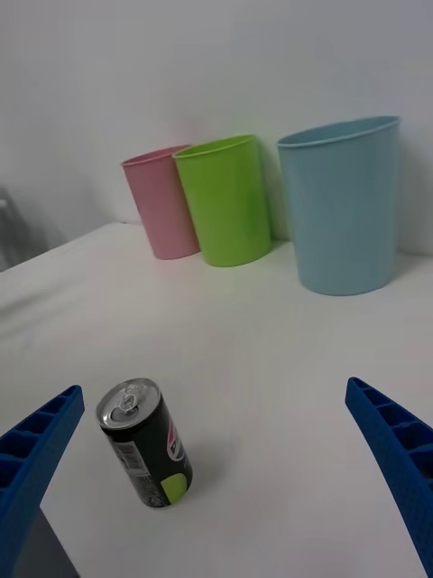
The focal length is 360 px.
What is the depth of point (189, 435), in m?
0.362
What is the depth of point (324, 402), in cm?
35.9
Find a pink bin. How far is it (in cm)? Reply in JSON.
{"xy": [162, 203], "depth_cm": 73.4}
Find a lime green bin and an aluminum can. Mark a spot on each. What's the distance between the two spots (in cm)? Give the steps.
Lime green bin: at (225, 200), depth ≈ 63.5 cm
Aluminum can: at (145, 442), depth ≈ 26.4 cm
Difference across the image ≈ 28.4 cm
Depth difference = 63.5 - 26.4 = 37.1 cm
Distance = sqrt(difference across the image^2 + depth difference^2) = sqrt(28.4^2 + 37.1^2) = 46.7 cm
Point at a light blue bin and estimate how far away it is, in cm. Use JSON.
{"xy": [343, 215], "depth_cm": 46.1}
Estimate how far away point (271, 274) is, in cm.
63.5
